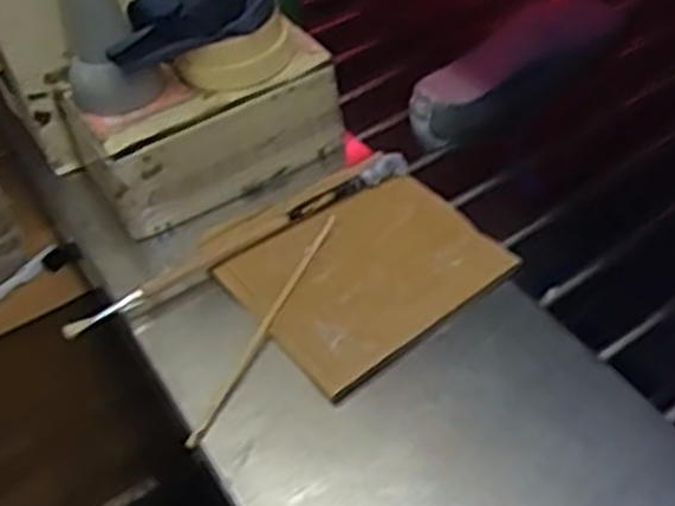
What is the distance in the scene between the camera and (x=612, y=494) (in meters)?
0.524

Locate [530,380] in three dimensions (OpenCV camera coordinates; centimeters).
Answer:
(12.5, 8.1, 58.5)

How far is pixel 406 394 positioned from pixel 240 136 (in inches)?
9.95

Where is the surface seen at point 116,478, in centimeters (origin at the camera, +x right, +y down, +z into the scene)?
(-22.6, 23.0, 100.8)

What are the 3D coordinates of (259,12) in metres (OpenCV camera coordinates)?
(-0.059, -0.184, 0.682)

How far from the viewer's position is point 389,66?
94.7 centimetres

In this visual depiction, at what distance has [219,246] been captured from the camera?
69.9cm

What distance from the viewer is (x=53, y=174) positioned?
31.54 inches

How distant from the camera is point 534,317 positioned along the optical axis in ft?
2.025

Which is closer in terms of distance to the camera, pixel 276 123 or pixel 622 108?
pixel 276 123

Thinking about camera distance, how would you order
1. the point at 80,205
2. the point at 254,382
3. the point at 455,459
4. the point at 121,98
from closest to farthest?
the point at 455,459, the point at 254,382, the point at 121,98, the point at 80,205

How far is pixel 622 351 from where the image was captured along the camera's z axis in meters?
0.645

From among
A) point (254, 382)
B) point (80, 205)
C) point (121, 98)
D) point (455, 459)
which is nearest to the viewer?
point (455, 459)

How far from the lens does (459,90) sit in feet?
2.766

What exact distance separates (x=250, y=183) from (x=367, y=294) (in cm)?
16.3

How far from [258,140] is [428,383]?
0.828 ft

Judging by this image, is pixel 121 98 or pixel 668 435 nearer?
pixel 668 435

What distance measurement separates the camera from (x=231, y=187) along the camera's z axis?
2.439ft

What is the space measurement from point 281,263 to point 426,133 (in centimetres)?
22.6

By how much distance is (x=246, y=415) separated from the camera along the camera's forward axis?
1.962ft

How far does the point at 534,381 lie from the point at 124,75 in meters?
0.371

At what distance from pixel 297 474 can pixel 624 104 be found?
1.633ft

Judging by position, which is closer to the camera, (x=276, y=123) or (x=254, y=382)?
(x=254, y=382)
